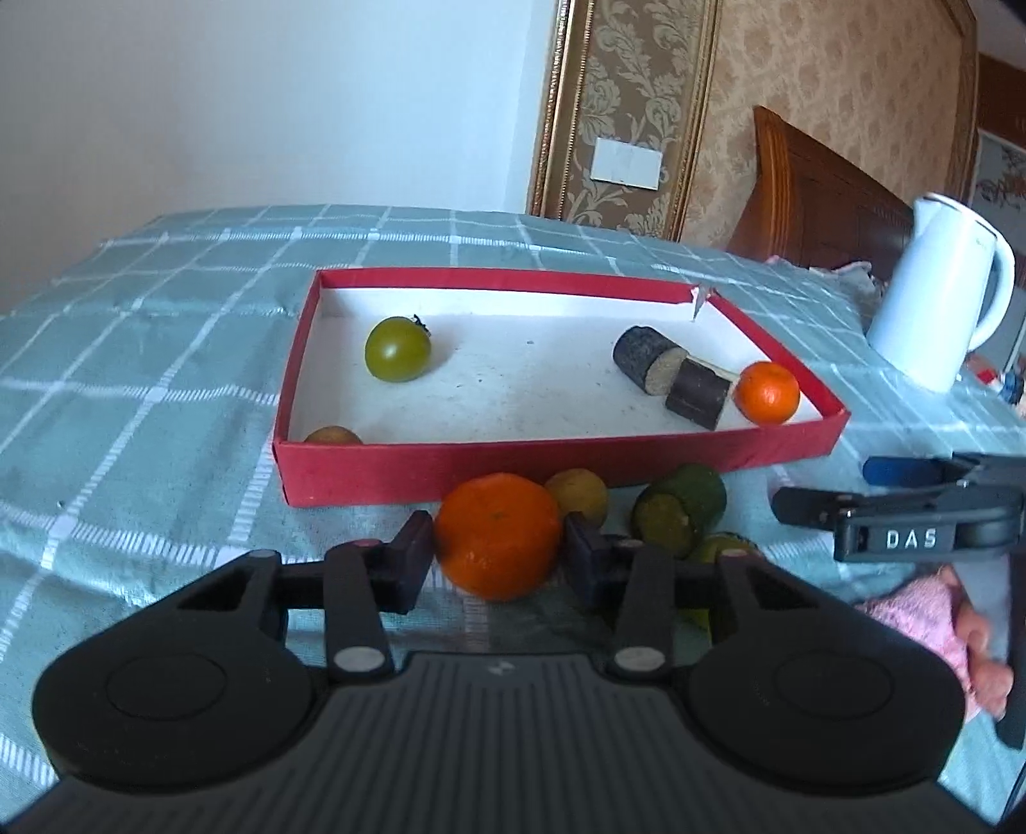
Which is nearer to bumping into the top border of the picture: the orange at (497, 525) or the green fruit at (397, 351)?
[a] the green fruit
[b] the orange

a

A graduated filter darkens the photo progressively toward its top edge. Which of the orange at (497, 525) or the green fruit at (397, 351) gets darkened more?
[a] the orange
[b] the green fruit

b

